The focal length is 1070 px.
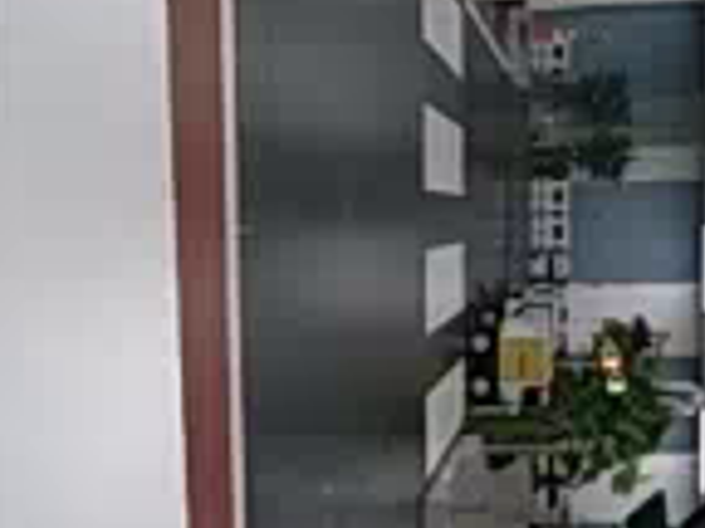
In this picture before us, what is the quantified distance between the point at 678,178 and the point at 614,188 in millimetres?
822

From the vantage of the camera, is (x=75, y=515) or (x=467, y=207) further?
(x=467, y=207)

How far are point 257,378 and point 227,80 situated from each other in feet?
3.17

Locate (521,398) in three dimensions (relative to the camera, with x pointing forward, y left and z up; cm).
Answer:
(918.7, -147.0, -117.7)

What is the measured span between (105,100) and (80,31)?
0.137ft

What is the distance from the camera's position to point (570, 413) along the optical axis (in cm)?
923.1

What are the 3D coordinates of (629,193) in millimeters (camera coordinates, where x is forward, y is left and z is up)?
(14000, -3647, 925)

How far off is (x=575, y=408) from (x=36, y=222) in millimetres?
9087

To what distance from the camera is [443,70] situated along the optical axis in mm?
7780

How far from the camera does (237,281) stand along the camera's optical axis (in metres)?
3.30

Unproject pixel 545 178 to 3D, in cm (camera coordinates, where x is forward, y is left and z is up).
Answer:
(1419.5, -257.9, 112.9)

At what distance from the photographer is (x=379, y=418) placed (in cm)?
547.1

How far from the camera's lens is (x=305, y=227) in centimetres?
409.2

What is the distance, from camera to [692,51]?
45.380 feet

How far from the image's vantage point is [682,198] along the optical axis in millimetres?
13886

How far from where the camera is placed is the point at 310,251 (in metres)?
4.15

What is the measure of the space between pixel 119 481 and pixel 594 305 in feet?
45.81

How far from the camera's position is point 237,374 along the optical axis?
10.801 feet

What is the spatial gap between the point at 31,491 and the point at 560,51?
14.18 m
